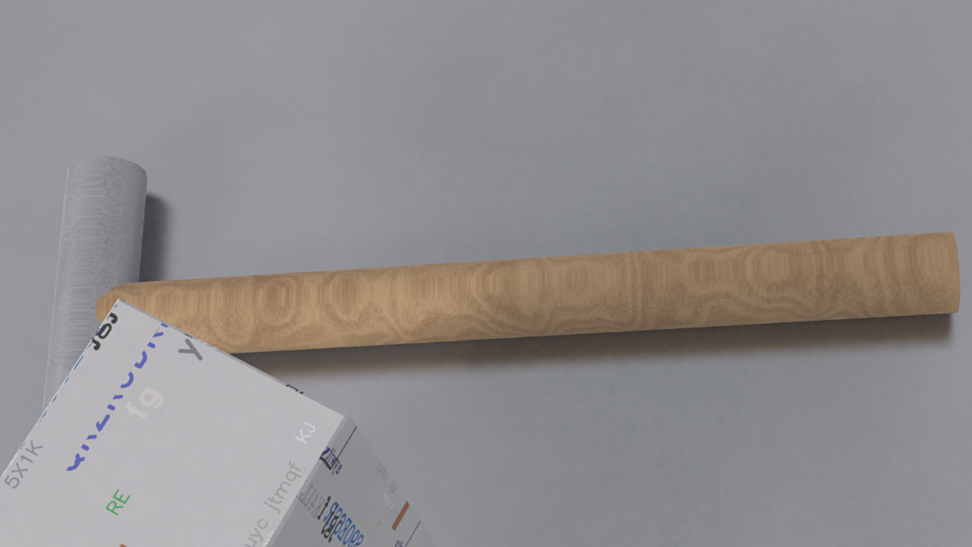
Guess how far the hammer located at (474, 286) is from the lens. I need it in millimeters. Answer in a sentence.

Measured from the camera, the hammer located at (474, 286) is 557 mm away.

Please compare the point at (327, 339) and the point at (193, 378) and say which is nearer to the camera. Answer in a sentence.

Checking the point at (327, 339) against the point at (193, 378), the one with less depth is the point at (193, 378).

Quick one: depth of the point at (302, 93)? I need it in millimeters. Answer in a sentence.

From the lens, the point at (302, 93) is about 624 mm away.

